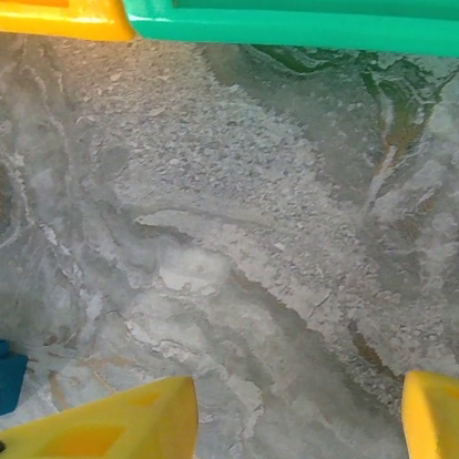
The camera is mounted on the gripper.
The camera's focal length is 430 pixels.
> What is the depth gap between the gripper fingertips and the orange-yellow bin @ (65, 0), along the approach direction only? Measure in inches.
2.8 in
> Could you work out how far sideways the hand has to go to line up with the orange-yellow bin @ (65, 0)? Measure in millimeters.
67 mm left
